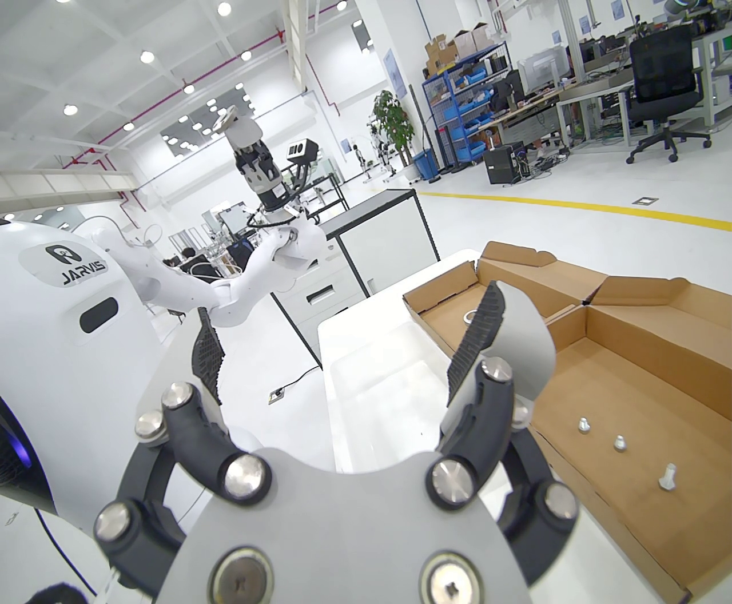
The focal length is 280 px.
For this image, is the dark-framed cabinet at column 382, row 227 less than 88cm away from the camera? no
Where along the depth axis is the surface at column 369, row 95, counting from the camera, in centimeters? 609.4cm
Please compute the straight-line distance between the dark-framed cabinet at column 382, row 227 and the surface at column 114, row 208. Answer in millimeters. 7236mm
